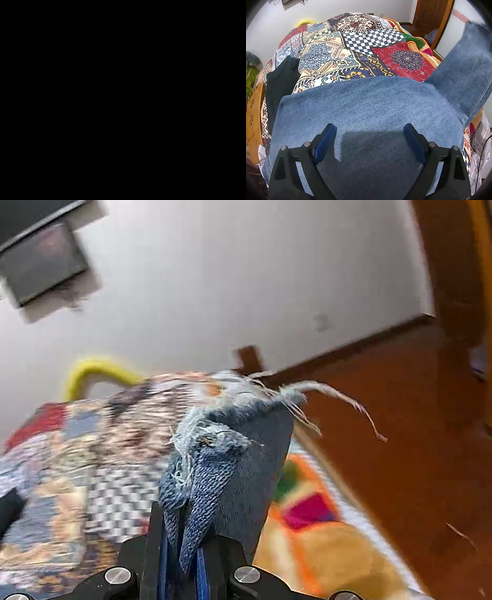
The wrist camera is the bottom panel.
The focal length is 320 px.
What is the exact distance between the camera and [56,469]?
61.0 cm

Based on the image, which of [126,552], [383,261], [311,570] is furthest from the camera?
[383,261]

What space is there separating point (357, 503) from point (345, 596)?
20.49 inches

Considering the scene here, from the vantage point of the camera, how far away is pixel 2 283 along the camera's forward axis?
3.884ft

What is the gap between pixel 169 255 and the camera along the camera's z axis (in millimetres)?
1424

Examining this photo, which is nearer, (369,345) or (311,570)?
(311,570)

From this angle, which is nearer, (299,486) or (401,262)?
(299,486)

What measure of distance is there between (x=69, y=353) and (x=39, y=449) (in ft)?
2.939

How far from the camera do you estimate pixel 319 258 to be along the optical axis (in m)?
1.654

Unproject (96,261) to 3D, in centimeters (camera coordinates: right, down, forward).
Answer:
(-66.7, -67.9, 132.0)

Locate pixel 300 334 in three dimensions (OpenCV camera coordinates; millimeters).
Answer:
(316, -370, 1804)

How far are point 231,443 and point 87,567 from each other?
0.384 m

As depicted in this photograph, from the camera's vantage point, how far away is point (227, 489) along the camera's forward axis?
0.346ft

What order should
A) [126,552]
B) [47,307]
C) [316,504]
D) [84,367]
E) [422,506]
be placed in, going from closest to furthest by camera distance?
[126,552], [316,504], [422,506], [47,307], [84,367]

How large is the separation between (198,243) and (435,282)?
1.485m

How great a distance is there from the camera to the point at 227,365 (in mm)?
1743

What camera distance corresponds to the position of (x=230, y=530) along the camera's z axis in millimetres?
105

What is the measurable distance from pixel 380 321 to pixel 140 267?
1.472 meters

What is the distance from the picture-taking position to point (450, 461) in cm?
101.8

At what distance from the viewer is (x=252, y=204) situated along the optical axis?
1437 mm

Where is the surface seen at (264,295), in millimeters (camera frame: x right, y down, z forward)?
(111, -547, 1651)

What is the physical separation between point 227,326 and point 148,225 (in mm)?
652

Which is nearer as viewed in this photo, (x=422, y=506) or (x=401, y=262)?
(x=422, y=506)
